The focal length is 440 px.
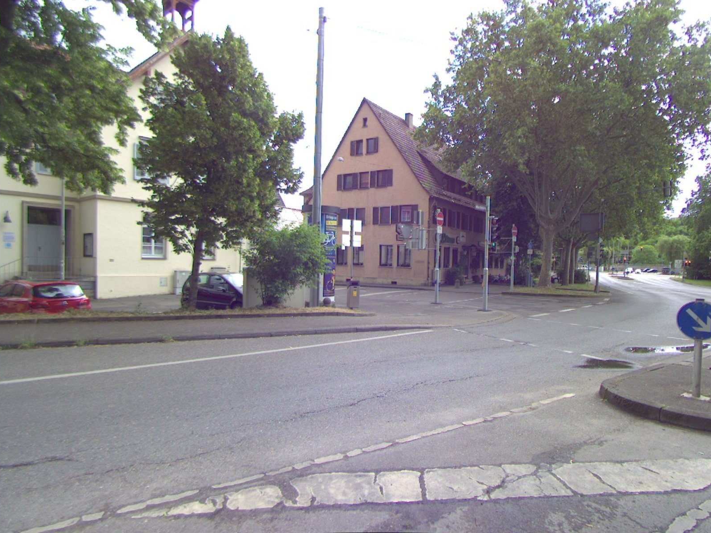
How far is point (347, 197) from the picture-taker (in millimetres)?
36423

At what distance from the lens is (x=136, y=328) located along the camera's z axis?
28.4 feet

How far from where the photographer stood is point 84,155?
13.2 meters

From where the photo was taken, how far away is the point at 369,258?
35100mm

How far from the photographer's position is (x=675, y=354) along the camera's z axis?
7.66 meters

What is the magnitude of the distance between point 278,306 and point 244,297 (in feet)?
7.83

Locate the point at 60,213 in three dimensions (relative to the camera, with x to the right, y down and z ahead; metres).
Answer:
(-14.79, -2.55, 22.97)

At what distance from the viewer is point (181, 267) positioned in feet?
77.0

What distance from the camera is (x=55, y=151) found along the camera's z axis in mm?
12855

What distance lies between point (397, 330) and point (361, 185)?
26647 mm

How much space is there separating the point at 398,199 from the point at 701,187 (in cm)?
6636

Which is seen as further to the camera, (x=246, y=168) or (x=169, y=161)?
(x=169, y=161)

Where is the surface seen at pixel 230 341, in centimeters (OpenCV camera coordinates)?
(-228, 133, 816)

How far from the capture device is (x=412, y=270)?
32758mm

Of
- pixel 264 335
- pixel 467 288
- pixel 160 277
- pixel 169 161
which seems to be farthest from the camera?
pixel 467 288

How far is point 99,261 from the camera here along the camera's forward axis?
21232 millimetres

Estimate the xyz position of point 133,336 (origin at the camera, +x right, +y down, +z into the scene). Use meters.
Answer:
(-3.97, 1.22, 8.09)

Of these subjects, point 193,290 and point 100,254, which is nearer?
point 193,290

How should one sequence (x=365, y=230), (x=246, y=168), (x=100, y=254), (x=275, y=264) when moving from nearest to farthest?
(x=246, y=168)
(x=275, y=264)
(x=100, y=254)
(x=365, y=230)

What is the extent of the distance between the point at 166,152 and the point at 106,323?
4020mm

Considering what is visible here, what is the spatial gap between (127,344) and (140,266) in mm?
16391

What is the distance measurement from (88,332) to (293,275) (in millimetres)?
5429

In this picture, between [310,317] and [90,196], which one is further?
[90,196]
